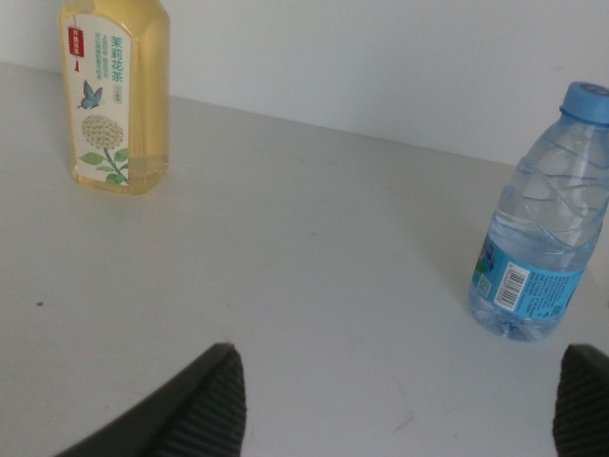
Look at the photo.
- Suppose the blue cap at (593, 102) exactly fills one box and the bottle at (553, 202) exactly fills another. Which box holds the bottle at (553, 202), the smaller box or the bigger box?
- the bigger box
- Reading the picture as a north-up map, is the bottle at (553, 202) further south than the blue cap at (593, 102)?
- yes
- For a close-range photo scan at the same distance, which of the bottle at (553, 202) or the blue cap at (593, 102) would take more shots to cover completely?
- the bottle
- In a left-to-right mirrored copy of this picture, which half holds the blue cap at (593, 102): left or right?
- left
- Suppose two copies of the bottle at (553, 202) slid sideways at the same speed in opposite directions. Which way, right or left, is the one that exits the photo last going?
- left
